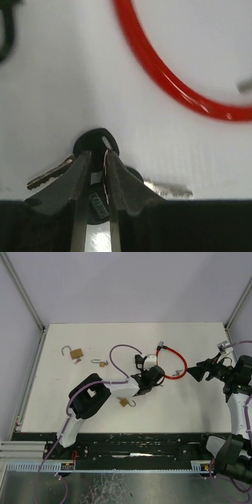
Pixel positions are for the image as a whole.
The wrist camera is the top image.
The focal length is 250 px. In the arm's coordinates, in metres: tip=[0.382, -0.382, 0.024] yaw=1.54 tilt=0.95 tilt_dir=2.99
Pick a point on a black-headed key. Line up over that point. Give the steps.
Black-headed key: pixel (96, 142)
Where the gripper would land: (97, 156)
Error right in the image ≈ 0.000 m
Error up in the image ≈ 0.009 m
Image right, in the arm's axes = (cos(yaw), sin(yaw)) = (cos(1.54), sin(1.54)) = (0.031, 1.000)
Image up, in the arm's axes = (-sin(yaw), cos(yaw)) = (-1.000, 0.031)
Move = error right * image right + error up * image up = 0.000 * (0.031, 1.000) + 0.009 * (-1.000, 0.031) = (-0.009, 0.000) m
New position = tip + move = (0.382, -0.382) + (-0.009, 0.000) = (0.373, -0.382) m
Length of the move = sqrt((-0.009)^2 + 0.000^2) = 0.009 m
Lined up to begin with (within 0.02 m)? 0.009 < 0.02, so yes
